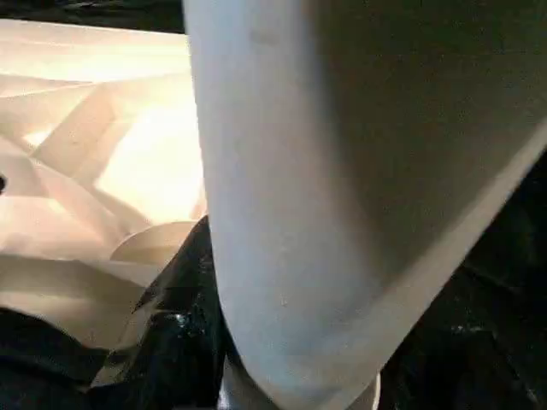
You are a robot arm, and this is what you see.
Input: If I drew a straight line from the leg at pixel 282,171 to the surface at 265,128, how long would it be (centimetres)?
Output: 0.6 centimetres.
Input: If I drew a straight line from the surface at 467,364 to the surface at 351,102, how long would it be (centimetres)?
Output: 5.6 centimetres.
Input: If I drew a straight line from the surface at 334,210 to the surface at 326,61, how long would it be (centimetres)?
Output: 2.0 centimetres.
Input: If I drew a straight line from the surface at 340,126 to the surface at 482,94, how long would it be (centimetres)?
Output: 1.7 centimetres.
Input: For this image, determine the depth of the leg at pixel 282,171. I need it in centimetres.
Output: 4.6 centimetres.
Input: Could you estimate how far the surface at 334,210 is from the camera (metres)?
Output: 0.048 metres.
